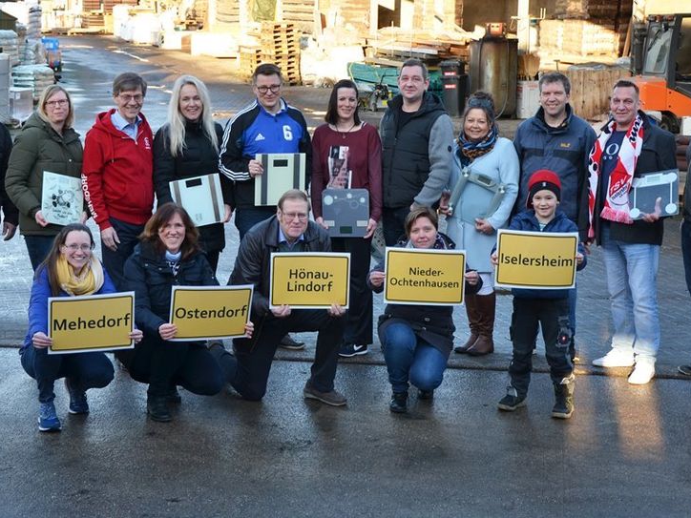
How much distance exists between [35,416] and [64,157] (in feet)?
5.90

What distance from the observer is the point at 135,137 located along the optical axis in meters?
7.98

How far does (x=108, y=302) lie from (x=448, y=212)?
2.62 metres

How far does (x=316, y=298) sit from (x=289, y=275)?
214mm

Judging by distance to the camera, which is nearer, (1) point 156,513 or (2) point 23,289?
(1) point 156,513

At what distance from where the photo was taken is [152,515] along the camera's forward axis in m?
5.68

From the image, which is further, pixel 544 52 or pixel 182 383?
pixel 544 52

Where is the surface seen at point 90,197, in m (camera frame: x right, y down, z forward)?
(-1.66, -0.40, 7.86)

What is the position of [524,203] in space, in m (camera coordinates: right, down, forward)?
(1.20, -0.37, 8.14)

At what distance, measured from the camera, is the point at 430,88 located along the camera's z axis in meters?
28.5

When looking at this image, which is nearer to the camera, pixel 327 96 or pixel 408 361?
pixel 408 361

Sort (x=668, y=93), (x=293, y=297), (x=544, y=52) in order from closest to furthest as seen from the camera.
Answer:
(x=293, y=297) → (x=668, y=93) → (x=544, y=52)

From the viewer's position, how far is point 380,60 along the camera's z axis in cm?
3101

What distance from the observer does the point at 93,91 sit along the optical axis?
1370 inches

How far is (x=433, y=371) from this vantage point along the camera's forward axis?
7.36 m

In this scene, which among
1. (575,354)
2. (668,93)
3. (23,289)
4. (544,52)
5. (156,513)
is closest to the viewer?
(156,513)

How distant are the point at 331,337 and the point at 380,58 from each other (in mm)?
24414

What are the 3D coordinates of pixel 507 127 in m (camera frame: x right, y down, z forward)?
(3.49, -2.84, 26.23)

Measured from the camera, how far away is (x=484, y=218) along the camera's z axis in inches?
320

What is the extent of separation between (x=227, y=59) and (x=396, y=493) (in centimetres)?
4264

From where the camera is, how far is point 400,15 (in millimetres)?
40638

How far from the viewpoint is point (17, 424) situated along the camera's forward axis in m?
6.99

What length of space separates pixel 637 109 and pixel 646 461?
2.43 meters
